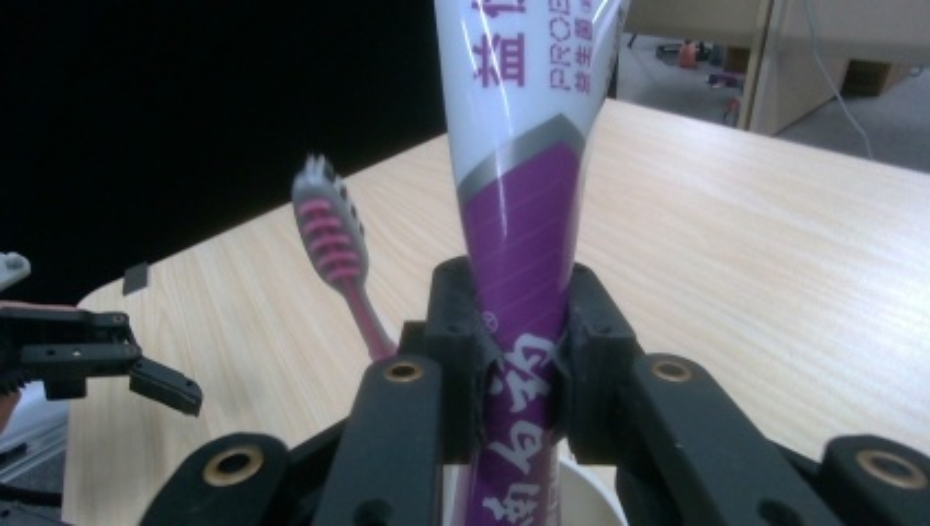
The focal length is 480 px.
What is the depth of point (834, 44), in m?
1.39
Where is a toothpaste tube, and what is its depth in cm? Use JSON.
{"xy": [514, 204], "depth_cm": 7.8}
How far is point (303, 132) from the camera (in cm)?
62.0
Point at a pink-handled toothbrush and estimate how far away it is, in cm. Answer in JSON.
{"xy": [330, 229], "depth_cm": 10.6}
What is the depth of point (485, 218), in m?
0.08
